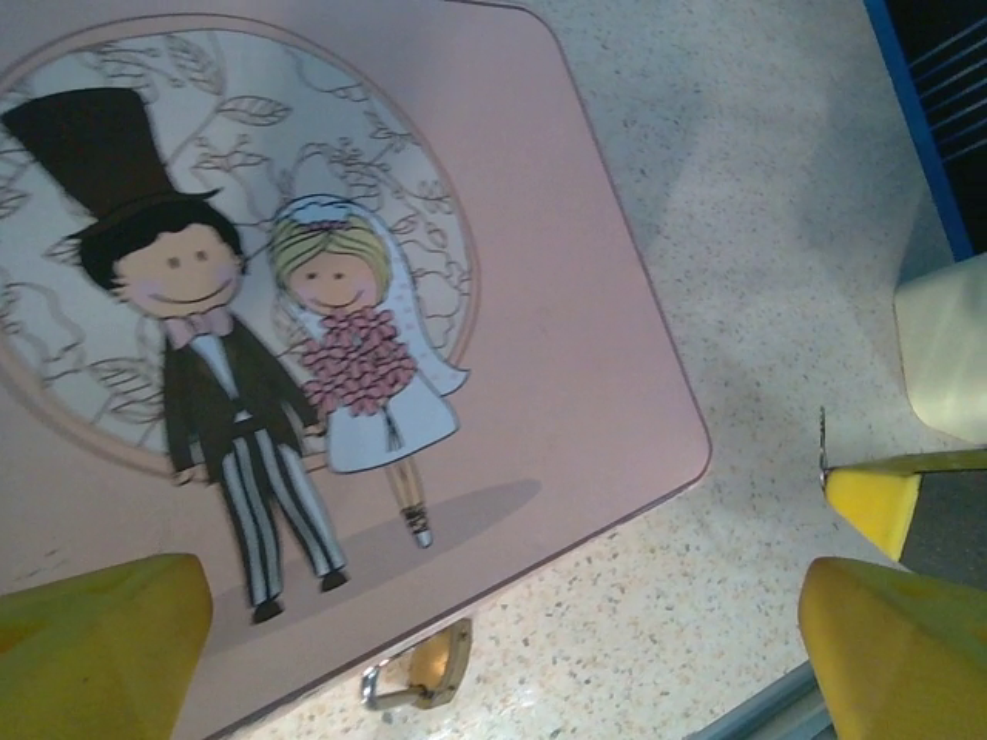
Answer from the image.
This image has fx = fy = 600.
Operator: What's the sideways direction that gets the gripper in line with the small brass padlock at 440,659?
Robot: left
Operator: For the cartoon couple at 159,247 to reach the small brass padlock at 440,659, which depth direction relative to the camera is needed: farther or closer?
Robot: farther
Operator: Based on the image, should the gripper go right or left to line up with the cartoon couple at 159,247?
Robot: left
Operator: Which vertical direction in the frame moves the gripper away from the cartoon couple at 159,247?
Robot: down
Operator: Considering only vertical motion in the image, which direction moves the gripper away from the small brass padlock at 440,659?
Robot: up
